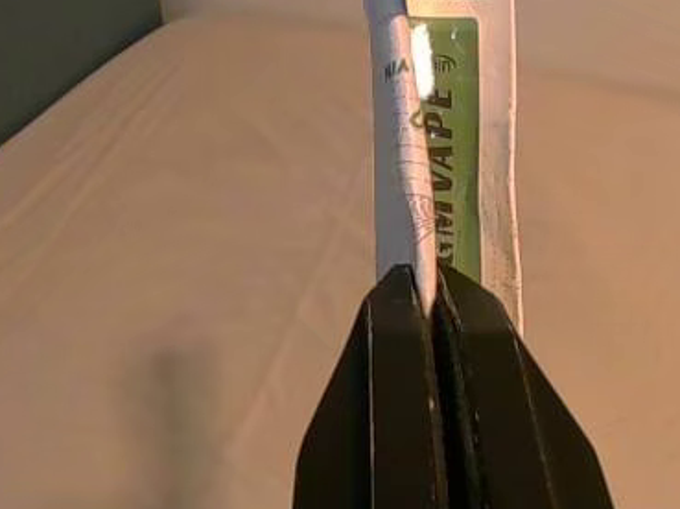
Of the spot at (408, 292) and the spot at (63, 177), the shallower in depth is the spot at (408, 292).
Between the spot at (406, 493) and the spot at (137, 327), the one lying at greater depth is the spot at (137, 327).
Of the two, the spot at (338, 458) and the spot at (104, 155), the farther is the spot at (104, 155).
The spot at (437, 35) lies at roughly 140 mm from the camera.
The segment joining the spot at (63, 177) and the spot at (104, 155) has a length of 47 mm.
